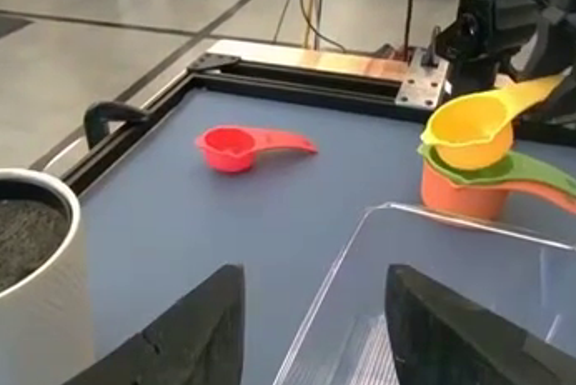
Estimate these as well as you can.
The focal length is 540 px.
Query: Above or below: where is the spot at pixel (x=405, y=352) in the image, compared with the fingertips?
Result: below
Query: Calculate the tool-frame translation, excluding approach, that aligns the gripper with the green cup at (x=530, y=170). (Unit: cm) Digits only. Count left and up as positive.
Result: (-22.3, -8.9)
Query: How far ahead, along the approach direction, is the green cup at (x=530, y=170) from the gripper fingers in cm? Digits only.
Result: 36.4
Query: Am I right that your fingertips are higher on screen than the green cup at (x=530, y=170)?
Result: no
